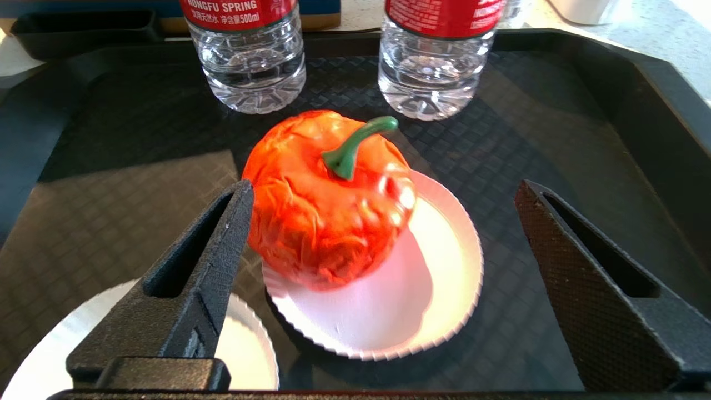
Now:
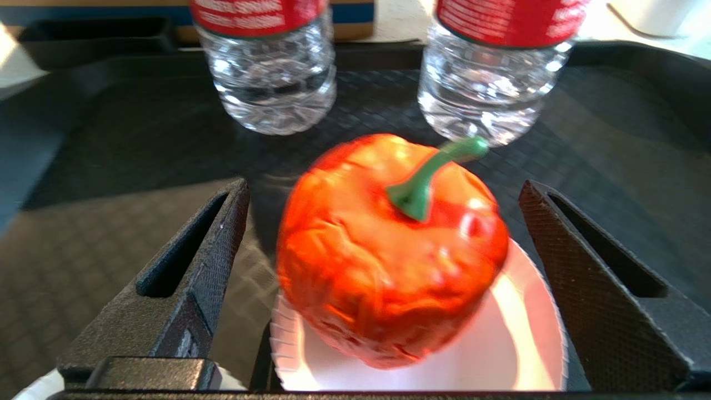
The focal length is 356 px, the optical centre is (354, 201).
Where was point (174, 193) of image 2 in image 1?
[172, 165]
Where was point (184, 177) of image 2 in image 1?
[179, 151]
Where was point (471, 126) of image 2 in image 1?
[422, 103]
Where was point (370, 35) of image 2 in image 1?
[337, 24]
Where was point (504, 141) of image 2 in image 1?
[449, 114]
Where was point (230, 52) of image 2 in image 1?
[214, 43]
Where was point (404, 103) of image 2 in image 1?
[366, 84]
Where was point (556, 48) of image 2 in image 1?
[482, 38]
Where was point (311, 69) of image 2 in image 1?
[285, 57]
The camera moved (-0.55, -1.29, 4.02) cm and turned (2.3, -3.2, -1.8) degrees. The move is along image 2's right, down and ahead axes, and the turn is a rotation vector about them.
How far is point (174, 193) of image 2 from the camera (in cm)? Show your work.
In image 1: (172, 165)
Lens distortion: small
With the camera's turn undone = (172, 165) rotated by (-2.3, 3.2, 1.8) degrees = (198, 175)
Shift in x = 198 - 174 = 24 px
Pixels from centre = 198 - 354 = -156 px
Depth = (focal length * move right - pixels from centre * move ahead) / shift = (356 * (-0.55) - (-156) * 4.02) / 24 = (-195.8 - (-627.12)) / 24 = 431.32 / 24 = 18.0 cm
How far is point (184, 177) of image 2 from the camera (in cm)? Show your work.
In image 1: (179, 151)
Lens distortion: small
With the camera's turn undone = (179, 151) rotated by (-2.3, 3.2, 1.8) degrees = (205, 162)
Shift in x = 205 - 184 = 21 px
Pixels from centre = 205 - 354 = -149 px
Depth = (focal length * move right - pixels from centre * move ahead) / shift = (356 * (-0.55) - (-149) * 4.02) / 21 = (-195.8 - (-598.98)) / 21 = 403.18 / 21 = 19.2 cm
